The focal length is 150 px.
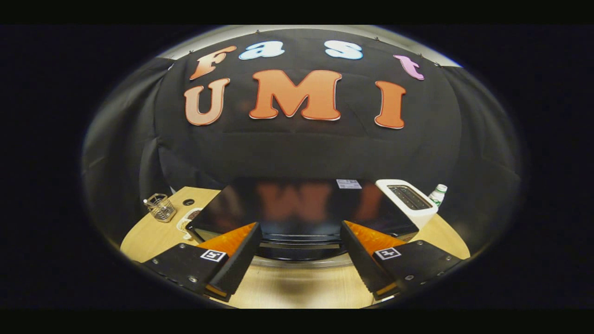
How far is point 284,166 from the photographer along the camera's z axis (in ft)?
1.92

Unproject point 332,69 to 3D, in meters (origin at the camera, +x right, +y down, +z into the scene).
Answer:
(0.116, -0.432, 0.431)

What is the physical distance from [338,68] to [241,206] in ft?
1.97

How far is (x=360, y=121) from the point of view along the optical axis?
50.8 cm

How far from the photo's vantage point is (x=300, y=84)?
461 mm

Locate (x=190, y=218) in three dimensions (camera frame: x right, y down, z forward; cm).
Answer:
(-40.6, 20.6, 40.1)

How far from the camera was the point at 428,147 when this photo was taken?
524 mm

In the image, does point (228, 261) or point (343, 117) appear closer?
point (228, 261)

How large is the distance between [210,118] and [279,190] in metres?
0.51

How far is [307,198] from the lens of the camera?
11.43 inches

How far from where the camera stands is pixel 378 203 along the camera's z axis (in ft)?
0.87

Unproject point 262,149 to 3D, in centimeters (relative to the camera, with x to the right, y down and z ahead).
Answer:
(-15.1, -8.9, 56.6)

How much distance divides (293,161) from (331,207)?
349 mm

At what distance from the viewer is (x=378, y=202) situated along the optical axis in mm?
272

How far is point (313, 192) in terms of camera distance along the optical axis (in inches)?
12.48

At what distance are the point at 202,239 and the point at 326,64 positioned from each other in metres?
0.69

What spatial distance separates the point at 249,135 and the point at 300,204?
415 millimetres

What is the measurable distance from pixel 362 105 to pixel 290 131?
0.982 ft

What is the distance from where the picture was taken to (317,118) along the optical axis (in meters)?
0.51

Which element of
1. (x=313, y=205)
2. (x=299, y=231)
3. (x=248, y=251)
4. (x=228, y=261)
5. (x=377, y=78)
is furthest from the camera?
(x=377, y=78)

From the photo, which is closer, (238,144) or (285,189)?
(285,189)

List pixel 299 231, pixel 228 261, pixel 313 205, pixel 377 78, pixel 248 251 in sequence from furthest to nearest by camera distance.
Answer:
pixel 377 78, pixel 313 205, pixel 299 231, pixel 248 251, pixel 228 261

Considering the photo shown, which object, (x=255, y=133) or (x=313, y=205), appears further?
(x=255, y=133)
